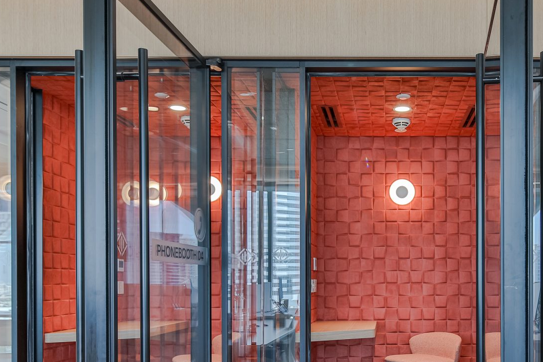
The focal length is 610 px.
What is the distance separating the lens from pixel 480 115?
2916 millimetres

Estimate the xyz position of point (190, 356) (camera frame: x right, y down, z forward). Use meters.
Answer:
(-0.39, 0.90, 3.20)

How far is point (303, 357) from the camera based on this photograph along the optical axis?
342cm

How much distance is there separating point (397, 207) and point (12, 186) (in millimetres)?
2918

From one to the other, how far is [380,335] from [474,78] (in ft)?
8.13

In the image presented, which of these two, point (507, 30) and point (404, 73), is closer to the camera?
point (507, 30)

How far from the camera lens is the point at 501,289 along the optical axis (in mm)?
1978

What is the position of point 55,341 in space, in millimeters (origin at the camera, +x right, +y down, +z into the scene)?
(-1232, 959, 3848)

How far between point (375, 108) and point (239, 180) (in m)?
1.45

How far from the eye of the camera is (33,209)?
12.8 ft

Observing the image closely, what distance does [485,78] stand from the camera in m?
2.75

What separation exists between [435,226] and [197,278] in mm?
2618

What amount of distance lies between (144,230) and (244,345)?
3.93ft

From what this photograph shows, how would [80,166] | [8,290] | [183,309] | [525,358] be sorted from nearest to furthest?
[525,358] → [80,166] → [183,309] → [8,290]

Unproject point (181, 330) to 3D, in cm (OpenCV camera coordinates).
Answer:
(-42, 74, 308)

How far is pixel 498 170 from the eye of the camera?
2545mm

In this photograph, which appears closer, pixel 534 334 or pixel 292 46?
pixel 534 334

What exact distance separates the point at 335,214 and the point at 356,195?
251mm

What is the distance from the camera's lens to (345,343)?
16.8 ft

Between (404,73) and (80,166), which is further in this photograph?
(404,73)

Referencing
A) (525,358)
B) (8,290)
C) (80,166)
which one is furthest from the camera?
(8,290)

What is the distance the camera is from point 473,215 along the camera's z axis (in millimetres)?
5164

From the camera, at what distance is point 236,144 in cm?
357
